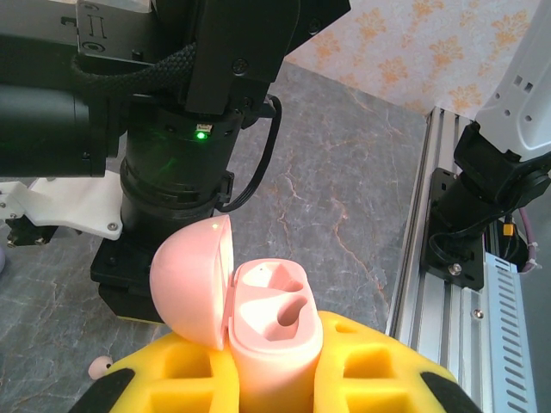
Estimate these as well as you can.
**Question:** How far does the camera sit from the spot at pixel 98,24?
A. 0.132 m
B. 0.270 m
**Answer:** A

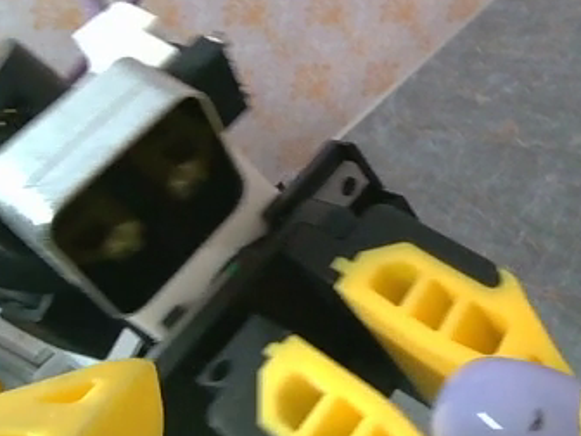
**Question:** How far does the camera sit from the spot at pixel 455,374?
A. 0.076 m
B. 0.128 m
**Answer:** B

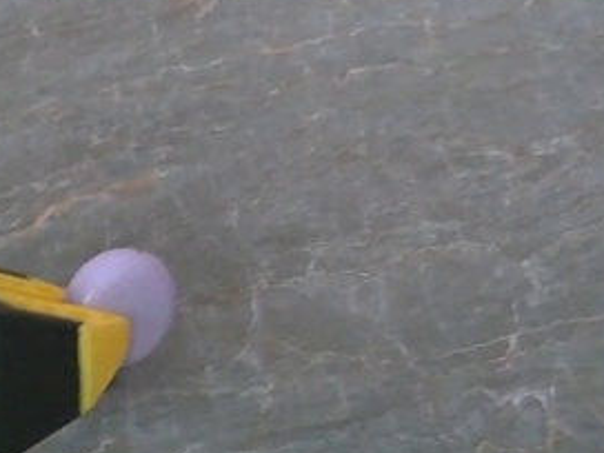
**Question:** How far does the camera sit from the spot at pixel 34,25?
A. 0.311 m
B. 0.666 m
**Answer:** B

